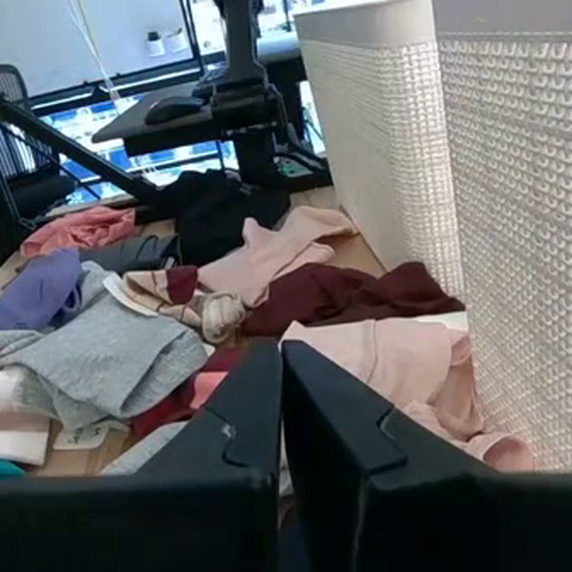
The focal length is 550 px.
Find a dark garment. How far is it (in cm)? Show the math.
Pixel: (210, 200)
Edges: (176, 224), (283, 190)
Span in pixels = √((283 − 176)² + (224 − 190)²) = 112 px
Actual span ≈ 14.7 cm
Distance = focal length × actual span ÷ span in pixels = 550 × 14.7 ÷ 112 = 72.2 cm
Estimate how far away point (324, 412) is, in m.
0.07
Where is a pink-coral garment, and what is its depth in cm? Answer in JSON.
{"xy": [92, 228], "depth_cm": 71.3}
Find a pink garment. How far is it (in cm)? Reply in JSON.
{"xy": [278, 251], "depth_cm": 54.1}
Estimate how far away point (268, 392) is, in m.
0.08
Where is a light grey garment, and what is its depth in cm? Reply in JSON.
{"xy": [121, 356], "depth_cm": 36.2}
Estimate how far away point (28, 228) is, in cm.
77.2
